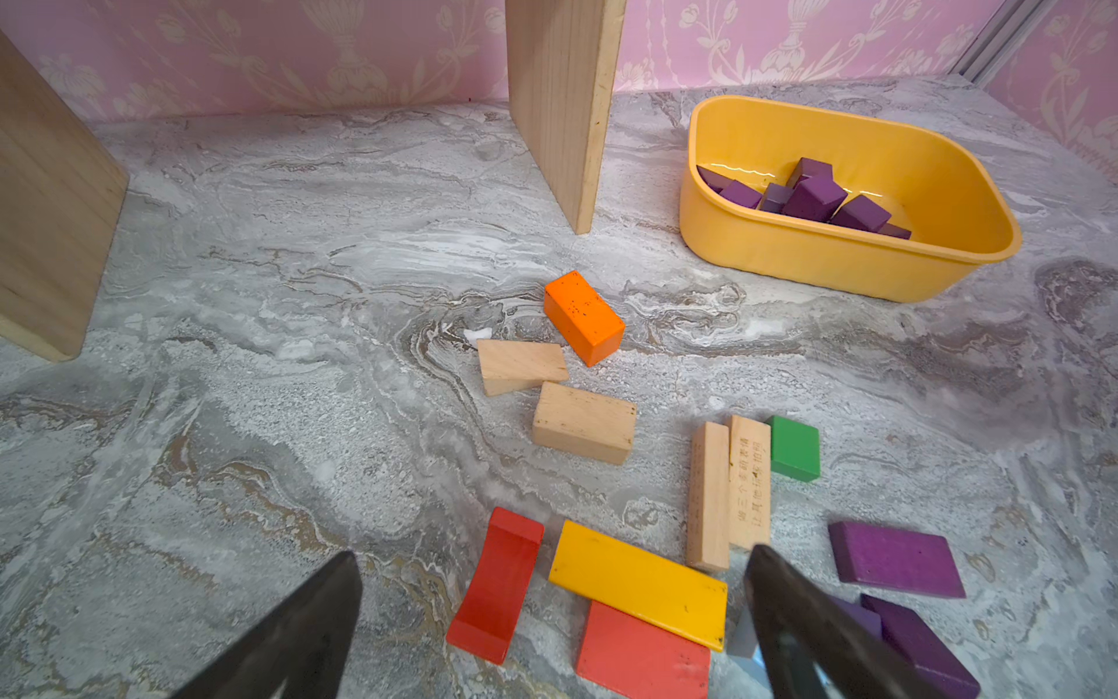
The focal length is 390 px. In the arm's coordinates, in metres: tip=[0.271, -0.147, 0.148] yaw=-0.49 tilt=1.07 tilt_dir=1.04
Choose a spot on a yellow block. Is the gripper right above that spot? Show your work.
Yellow block: at (603, 569)
Going straight down, the gripper lands at: (534, 600)
Offset right in the image: about 0.035 m
Offset up in the image: about 0.013 m
Image right, in the arm's axes = (cos(yaw), sin(yaw)) = (cos(-0.49), sin(-0.49)) = (0.882, -0.471)
Image up, in the arm's axes = (-sin(yaw), cos(yaw)) = (0.471, 0.882)
Move = offset right * image right + offset up * image up = 0.035 * (0.882, -0.471) + 0.013 * (0.471, 0.882) = (0.037, -0.005) m
Target = tip + move = (0.271, -0.147) + (0.037, -0.005) = (0.308, -0.152) m
Length of the move = sqrt(0.037^2 + (-0.005)^2) = 0.037 m
Lined up (within 0.02 m)? 0.037 >= 0.02, so no
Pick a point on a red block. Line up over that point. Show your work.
Red block: at (483, 627)
Going straight down, the gripper lands at: (534, 600)
Offset right in the image: about -0.025 m
Offset up in the image: about -0.011 m
Image right, in the arm's axes = (cos(yaw), sin(yaw)) = (cos(-0.49), sin(-0.49)) = (0.882, -0.471)
Image up, in the arm's axes = (-sin(yaw), cos(yaw)) = (0.471, 0.882)
Move = offset right * image right + offset up * image up = -0.025 * (0.882, -0.471) + (-0.011) * (0.471, 0.882) = (-0.027, 0.002) m
Target = tip + move = (0.271, -0.147) + (-0.027, 0.002) = (0.244, -0.145) m
Length of the move = sqrt((-0.027)^2 + 0.002^2) = 0.027 m
Lined up to begin with (within 0.02 m)? 0.027 >= 0.02, so no
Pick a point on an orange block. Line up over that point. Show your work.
Orange block: at (576, 309)
Going straight down, the gripper lands at: (534, 600)
Offset right in the image: about 0.023 m
Offset up in the image: about 0.163 m
Image right, in the arm's axes = (cos(yaw), sin(yaw)) = (cos(-0.49), sin(-0.49)) = (0.882, -0.471)
Image up, in the arm's axes = (-sin(yaw), cos(yaw)) = (0.471, 0.882)
Move = offset right * image right + offset up * image up = 0.023 * (0.882, -0.471) + 0.163 * (0.471, 0.882) = (0.097, 0.133) m
Target = tip + move = (0.271, -0.147) + (0.097, 0.133) = (0.368, -0.014) m
Length of the move = sqrt(0.097^2 + 0.133^2) = 0.165 m
Lined up to begin with (within 0.02 m)? 0.165 >= 0.02, so no
